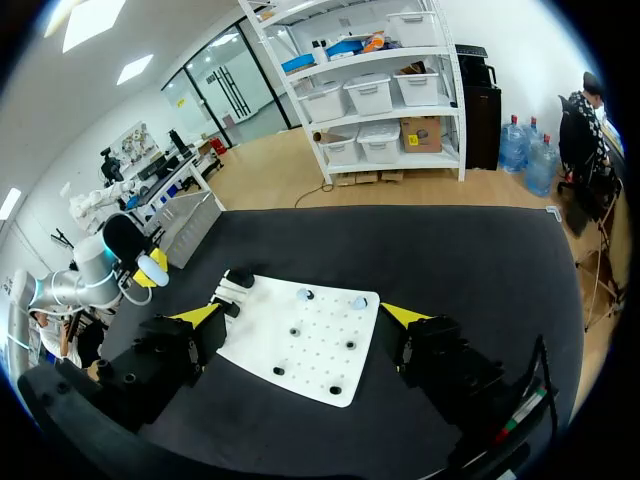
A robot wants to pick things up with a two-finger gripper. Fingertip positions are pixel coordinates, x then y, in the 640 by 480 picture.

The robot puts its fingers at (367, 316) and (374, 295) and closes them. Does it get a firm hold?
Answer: No

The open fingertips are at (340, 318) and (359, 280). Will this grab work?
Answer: No

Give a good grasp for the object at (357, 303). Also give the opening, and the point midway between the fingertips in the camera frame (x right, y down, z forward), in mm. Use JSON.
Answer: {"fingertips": [[356, 293], [365, 312]], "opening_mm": 32, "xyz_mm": [71, 92, 263]}

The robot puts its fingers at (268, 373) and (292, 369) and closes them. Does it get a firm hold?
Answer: Yes

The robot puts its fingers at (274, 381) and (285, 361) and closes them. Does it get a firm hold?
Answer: Yes

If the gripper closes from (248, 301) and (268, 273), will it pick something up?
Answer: No

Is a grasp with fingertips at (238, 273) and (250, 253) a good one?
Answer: No

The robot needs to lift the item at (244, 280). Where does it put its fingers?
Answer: [[236, 295], [251, 268]]

